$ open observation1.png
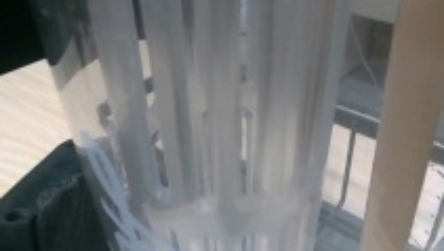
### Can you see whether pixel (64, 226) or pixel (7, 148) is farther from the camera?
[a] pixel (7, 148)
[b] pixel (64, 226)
a

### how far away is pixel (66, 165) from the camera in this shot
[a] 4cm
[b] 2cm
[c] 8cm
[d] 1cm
c

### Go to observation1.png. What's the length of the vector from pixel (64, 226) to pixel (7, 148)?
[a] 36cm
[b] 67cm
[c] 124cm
a

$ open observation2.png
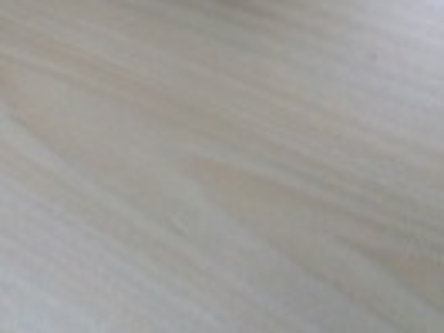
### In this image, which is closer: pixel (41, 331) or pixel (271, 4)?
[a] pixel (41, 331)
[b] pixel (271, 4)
a

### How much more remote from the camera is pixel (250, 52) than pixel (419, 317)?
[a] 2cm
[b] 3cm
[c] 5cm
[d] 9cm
c

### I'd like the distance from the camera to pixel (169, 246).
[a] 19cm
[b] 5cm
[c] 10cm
a

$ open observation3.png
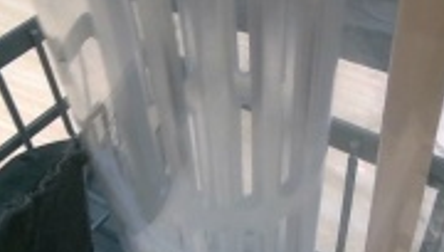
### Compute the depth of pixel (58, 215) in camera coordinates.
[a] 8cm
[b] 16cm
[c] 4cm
a

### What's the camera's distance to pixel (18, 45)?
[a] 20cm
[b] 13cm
a

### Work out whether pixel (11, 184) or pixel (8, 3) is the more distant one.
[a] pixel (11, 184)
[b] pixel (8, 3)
b

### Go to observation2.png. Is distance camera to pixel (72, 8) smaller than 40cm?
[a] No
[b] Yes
b

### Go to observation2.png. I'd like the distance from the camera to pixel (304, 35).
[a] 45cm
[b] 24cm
b

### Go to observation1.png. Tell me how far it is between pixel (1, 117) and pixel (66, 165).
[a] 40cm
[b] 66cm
a

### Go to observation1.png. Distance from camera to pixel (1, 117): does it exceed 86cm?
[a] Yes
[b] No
b

